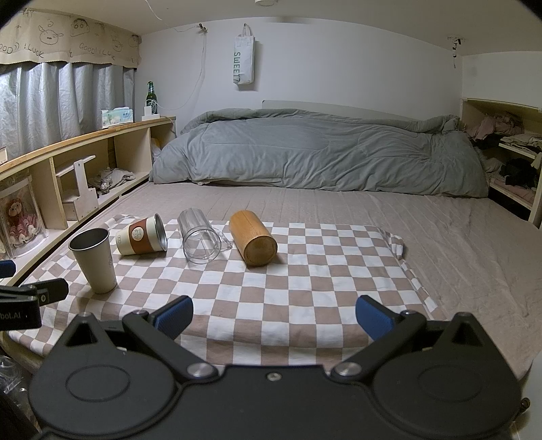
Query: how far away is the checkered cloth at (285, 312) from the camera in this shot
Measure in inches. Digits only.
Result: 15.0
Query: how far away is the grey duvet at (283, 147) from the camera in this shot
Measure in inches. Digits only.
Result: 46.4
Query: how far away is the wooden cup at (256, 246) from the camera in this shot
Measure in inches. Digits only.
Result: 18.6
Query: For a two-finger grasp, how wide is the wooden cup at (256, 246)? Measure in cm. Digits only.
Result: 6.8
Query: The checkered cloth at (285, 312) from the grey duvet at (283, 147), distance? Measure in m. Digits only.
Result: 0.967
